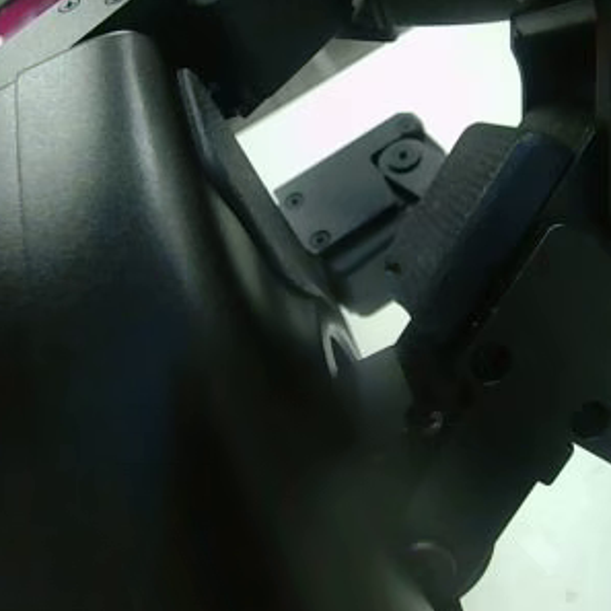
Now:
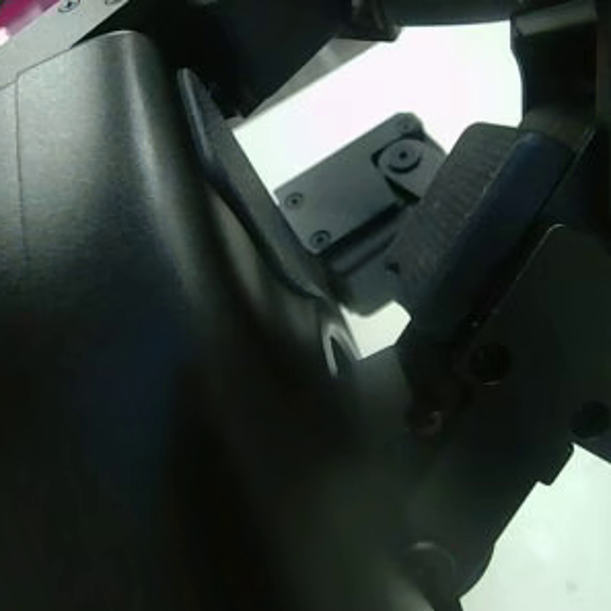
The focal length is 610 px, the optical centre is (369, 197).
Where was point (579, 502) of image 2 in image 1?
[577, 510]
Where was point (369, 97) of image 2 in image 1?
[366, 105]
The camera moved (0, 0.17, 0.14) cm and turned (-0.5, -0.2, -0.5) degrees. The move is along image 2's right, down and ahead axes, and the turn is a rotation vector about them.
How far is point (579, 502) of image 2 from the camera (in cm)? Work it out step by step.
Match in image 1: (577, 510)
Lens distortion: small
Corrected for the turn = (577, 510) rotated by (0.5, 0.2, 0.5) degrees = (576, 505)
Disparity in x = 576 - 579 = -3 px, too small to triangulate
Depth by eye ≈ 17.7 cm
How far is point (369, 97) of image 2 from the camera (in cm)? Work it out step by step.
Match in image 1: (366, 105)
Lens distortion: small
Corrected for the turn = (366, 105) rotated by (0.5, 0.2, 0.5) degrees = (369, 100)
Disparity in y = 100 - 97 = 3 px, too small to triangulate
Depth by eye ≈ 45.8 cm
